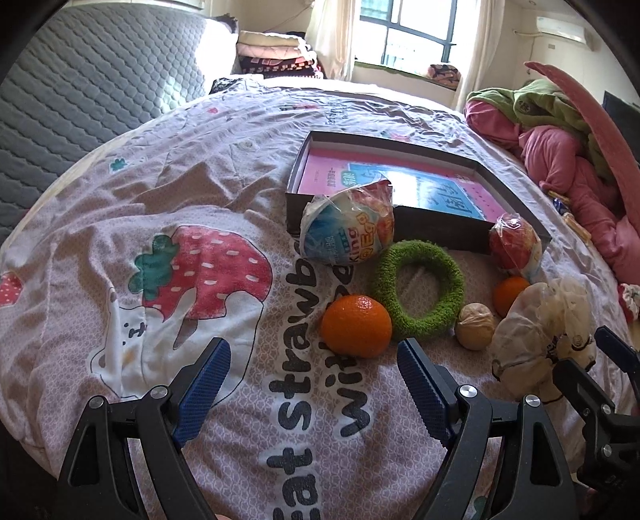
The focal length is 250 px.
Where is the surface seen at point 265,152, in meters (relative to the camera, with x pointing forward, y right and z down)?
(0.322, -0.073, -0.177)

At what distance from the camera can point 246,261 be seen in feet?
0.546

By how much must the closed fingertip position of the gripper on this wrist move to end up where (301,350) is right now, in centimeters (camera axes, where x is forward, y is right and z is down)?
(0.4, -0.8, 0.8)

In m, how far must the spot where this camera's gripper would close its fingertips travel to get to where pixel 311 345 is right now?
0.010

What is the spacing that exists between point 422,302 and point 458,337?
0.038 metres

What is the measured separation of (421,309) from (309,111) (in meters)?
0.544

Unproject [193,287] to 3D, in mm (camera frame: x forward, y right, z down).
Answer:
(155, -84, 9)

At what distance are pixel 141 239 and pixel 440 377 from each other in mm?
227

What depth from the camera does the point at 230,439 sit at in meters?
0.095

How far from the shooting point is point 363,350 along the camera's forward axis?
0.412ft

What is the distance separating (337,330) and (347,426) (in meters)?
0.051

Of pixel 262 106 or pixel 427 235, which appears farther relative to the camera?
pixel 262 106

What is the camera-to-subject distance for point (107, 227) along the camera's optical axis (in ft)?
0.544

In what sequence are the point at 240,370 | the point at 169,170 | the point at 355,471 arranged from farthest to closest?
the point at 169,170 > the point at 240,370 > the point at 355,471

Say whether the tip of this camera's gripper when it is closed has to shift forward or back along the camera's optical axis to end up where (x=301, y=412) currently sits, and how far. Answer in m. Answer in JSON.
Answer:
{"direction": "back", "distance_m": 0.020}

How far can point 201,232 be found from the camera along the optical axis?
0.596 ft

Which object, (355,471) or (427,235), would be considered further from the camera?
(427,235)

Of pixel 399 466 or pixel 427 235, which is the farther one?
pixel 427 235

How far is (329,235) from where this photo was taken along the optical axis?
0.146 metres

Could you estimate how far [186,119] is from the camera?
1.497 feet

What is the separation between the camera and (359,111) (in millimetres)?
564

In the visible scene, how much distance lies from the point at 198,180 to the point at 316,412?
0.266m

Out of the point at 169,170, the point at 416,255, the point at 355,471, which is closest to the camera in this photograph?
the point at 355,471

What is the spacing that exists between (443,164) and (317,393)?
1.324ft

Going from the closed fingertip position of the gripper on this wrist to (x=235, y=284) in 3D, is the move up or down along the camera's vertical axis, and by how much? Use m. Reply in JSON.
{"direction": "up", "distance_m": 0.029}

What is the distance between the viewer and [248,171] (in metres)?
0.285

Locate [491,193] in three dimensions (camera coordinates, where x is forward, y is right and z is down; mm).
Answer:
(301, 275, -127)
